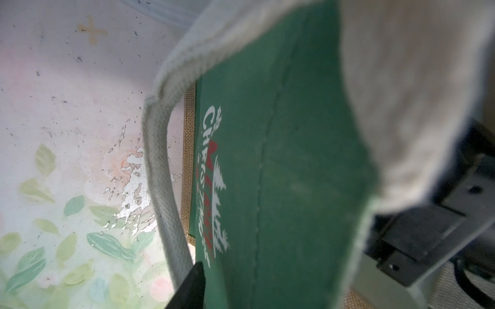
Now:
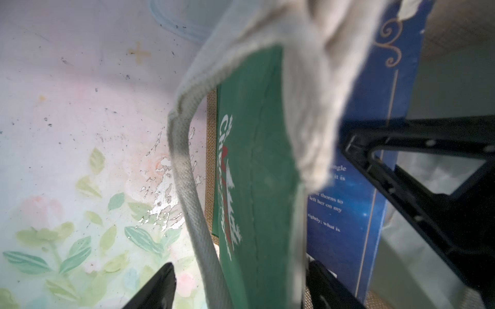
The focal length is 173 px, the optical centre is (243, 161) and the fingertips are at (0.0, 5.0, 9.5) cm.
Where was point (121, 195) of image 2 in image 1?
[80, 198]
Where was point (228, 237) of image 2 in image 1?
[208, 242]
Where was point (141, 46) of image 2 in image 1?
[94, 23]
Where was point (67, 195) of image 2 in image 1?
[8, 201]
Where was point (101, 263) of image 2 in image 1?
[60, 276]
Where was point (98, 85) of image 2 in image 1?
[39, 67]
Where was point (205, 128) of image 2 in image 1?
[181, 120]
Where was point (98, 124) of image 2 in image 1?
[44, 116]
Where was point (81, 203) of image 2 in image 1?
[28, 210]
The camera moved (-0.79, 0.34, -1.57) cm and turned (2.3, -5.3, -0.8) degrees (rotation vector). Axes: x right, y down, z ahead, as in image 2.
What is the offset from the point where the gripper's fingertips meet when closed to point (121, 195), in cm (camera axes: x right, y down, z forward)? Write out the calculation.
Match in image 1: (80, 198)
Lens distortion: small
With the camera's turn undone = (80, 198) rotated by (-2.3, 5.3, 0.8) degrees = (106, 200)
Shift in x = 106 − 121 = -15 px
Pixels from centre = 106 − 243 = -137 px
Depth = (focal length × move right − pixels from centre × move ahead) / shift = (173 × (-0.79) − (-137) × (-1.57)) / (-15) = (-136.67 − 215.09) / (-15) = -351.76 / (-15) = 23.5 cm
Right of the camera ≈ -16.5 cm
Down from the camera ≈ 4.3 cm
Offset = (right, down, depth) − fingertips = (-16.5, 4.3, 23.5) − (0.0, 5.0, 9.5) = (-16.5, -0.7, 14.0) cm
Between the fingers? no
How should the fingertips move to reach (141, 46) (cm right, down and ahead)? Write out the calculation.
Match in image 1: (94, 23)
Lens distortion: small
With the camera's turn undone = (94, 23) rotated by (-2.3, 5.3, 0.8) degrees = (125, 41)
Shift in x = 125 − 141 = -16 px
Pixels from centre = 125 − 243 = -118 px
Depth = (focal length × move right − pixels from centre × move ahead) / shift = (173 × (-0.79) − (-118) × (-1.57)) / (-16) = (-136.67 − 185.26) / (-16) = -321.93 / (-16) = 20.1 cm
Right of the camera ≈ -11.9 cm
Down from the camera ≈ -12.5 cm
Offset = (right, down, depth) − fingertips = (-11.9, -12.5, 20.1) − (0.0, 5.0, 9.5) = (-11.9, -17.5, 10.6) cm
Between the fingers? no
